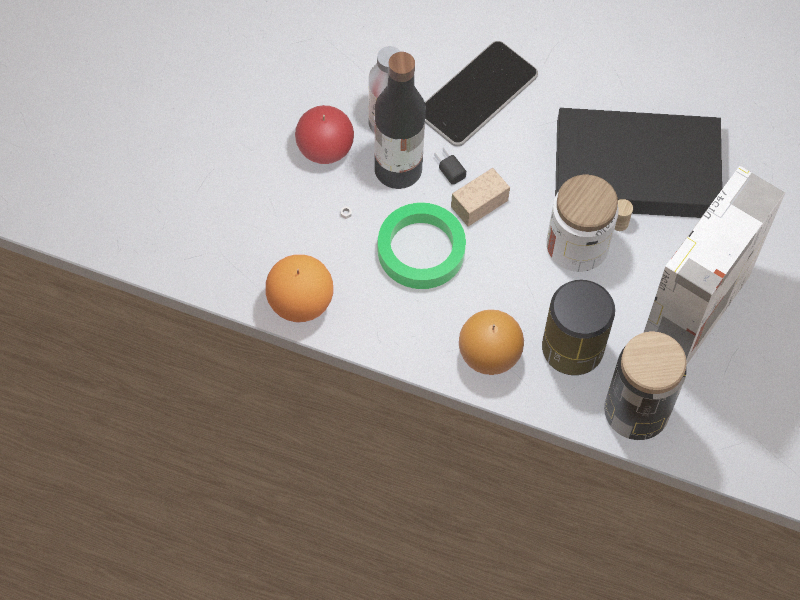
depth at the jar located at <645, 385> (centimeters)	190
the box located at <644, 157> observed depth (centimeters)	216
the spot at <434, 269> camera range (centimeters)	210
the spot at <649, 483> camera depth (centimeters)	282
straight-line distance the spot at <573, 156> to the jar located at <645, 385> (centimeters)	38
